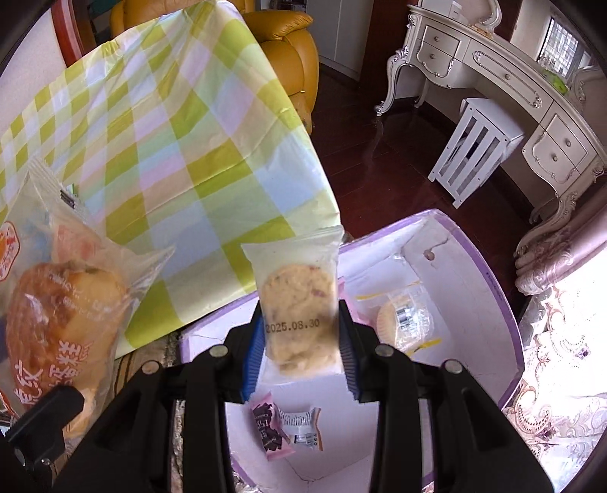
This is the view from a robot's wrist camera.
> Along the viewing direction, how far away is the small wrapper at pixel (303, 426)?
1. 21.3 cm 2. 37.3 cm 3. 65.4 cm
1. 21.3 cm
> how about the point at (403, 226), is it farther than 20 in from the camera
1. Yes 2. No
2. No
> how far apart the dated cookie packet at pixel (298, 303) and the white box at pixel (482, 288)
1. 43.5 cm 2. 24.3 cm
2. 24.3 cm
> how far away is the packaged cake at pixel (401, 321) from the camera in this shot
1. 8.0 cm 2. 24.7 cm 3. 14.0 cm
2. 24.7 cm
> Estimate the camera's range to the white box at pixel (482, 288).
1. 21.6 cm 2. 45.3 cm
1. 21.6 cm
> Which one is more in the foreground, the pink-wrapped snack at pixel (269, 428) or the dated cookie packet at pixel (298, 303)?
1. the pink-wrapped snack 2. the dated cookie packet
2. the dated cookie packet
